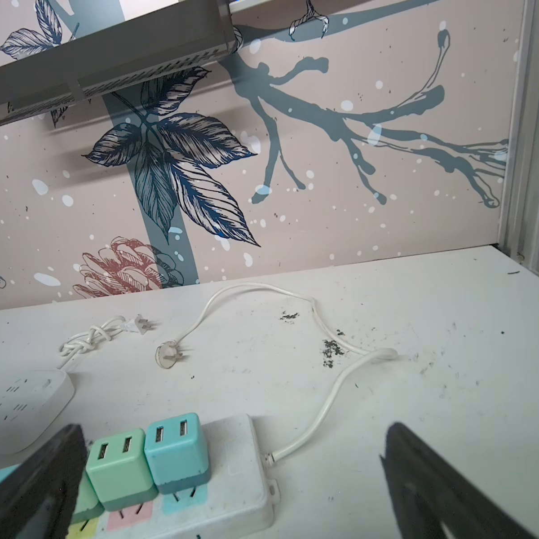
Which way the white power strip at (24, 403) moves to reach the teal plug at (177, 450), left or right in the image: right.
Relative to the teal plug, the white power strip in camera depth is farther.
